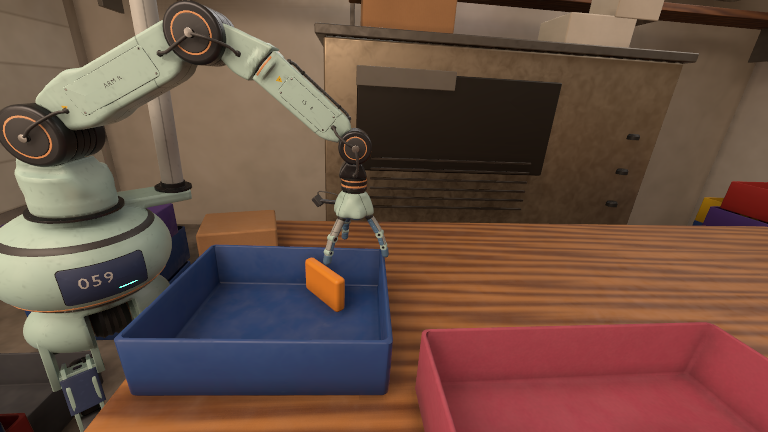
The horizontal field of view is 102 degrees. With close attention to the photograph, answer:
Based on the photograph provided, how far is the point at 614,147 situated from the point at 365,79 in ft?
5.315

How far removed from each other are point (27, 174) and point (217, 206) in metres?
2.595

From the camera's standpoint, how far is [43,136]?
1.943 feet

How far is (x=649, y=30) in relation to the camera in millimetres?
2859

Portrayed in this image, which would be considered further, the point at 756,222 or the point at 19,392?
the point at 756,222

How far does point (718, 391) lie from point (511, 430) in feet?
1.360

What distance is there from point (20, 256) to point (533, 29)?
3.408 meters

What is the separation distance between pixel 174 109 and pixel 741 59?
528.2 centimetres

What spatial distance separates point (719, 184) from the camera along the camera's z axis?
3350mm

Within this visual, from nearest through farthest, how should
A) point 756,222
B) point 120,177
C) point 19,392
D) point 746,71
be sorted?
point 19,392
point 756,222
point 120,177
point 746,71

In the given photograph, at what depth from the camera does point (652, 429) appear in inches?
20.38

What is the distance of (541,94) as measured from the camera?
5.997 ft

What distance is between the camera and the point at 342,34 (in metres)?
1.607

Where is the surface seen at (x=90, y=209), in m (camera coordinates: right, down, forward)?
(-0.627, -0.014, 0.674)

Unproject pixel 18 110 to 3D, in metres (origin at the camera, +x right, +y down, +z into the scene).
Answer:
(-0.665, -0.192, 0.574)

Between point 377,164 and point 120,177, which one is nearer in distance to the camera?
point 377,164

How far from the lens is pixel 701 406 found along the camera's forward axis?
0.563 meters

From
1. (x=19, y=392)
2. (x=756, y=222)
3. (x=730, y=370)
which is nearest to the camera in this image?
(x=730, y=370)

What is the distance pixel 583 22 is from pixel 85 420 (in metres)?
2.701

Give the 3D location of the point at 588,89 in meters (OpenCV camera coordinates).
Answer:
(1.203, -0.744, 1.856)

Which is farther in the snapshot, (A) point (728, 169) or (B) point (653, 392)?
(A) point (728, 169)

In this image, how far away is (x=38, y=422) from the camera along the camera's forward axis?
1122mm

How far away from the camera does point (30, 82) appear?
80.42 inches
